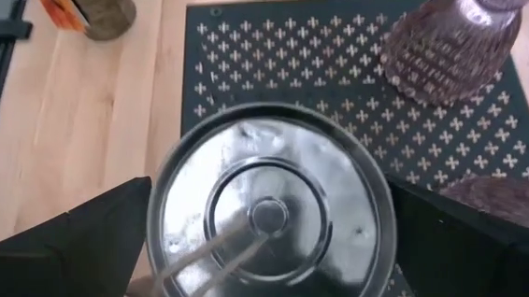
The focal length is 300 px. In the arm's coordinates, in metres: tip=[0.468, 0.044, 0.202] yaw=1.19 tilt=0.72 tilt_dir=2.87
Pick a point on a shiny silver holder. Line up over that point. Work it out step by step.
Shiny silver holder: pixel (268, 209)
Spot straight below the gripper: (265, 185)
Error right in the image ~ 0.001 m
Error up in the image ~ -0.009 m
Image right, in the arm's axes = (cos(yaw), sin(yaw)) = (cos(1.19), sin(1.19)) = (0.372, 0.928)
Image up, in the arm's axes = (-sin(yaw), cos(yaw)) = (-0.928, 0.372)
Move = error right * image right + error up * image up = 0.001 * (0.372, 0.928) + (-0.009) * (-0.928, 0.372) = (0.009, -0.002) m
Target = tip + move = (0.468, 0.044) + (0.009, -0.002) = (0.477, 0.042) m
Length of the move = sqrt(0.009**2 + (-0.002)**2) = 0.009 m
Already lined up (within 0.02 m)? 0.009 < 0.02, so yes
